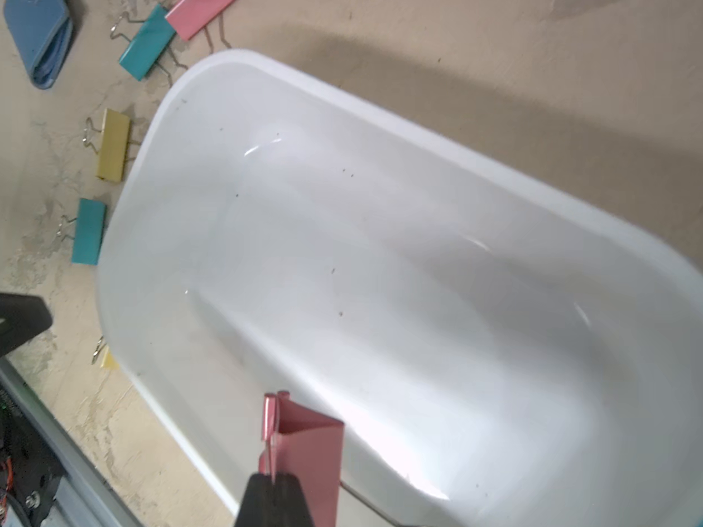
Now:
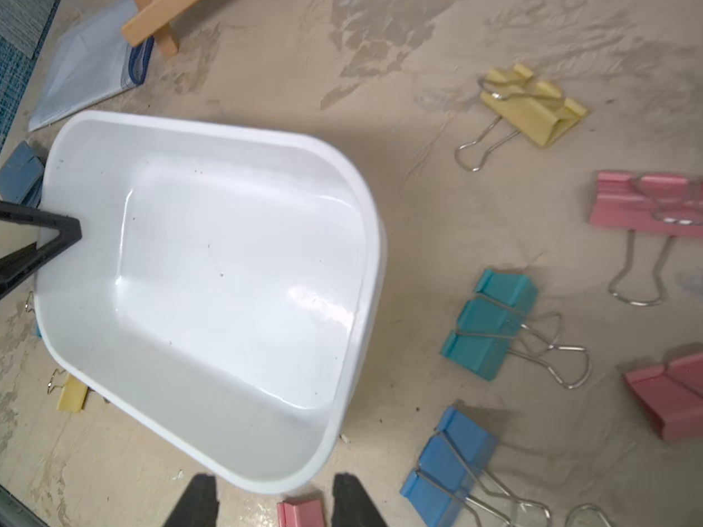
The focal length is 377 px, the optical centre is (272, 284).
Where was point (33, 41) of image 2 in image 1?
out of view
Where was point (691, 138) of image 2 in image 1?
out of view
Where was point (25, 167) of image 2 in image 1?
[42, 1]
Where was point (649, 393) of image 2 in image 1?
out of view
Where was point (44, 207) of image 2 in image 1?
moved
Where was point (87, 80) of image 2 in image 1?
out of view
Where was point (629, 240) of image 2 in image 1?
out of view
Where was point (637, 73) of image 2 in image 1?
out of view
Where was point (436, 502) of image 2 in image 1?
out of view
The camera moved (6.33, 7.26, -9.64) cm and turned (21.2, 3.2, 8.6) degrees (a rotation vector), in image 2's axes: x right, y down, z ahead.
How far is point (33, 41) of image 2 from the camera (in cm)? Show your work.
Same point in image 1: out of view, so can't triangulate
Depth by eye ≈ 68.5 cm
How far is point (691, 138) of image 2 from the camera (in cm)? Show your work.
Same point in image 1: out of view, so can't triangulate
Depth by eye ≈ 18.5 cm
